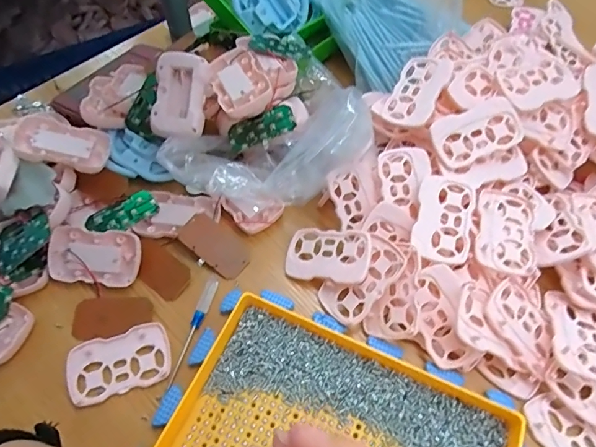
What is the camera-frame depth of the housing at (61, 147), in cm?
44.6
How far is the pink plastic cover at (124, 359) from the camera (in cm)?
37.9
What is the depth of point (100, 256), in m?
0.411
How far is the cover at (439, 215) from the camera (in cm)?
40.7
